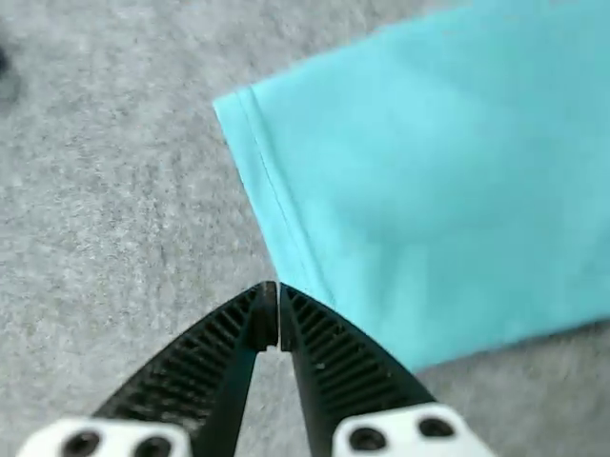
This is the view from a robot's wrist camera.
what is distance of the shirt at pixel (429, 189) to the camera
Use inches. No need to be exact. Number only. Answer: 8
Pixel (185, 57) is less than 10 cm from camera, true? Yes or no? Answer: No
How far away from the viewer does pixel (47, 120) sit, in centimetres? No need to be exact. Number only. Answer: 22
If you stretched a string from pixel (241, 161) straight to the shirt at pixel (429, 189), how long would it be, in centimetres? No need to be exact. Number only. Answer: 9
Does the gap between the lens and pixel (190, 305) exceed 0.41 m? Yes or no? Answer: No
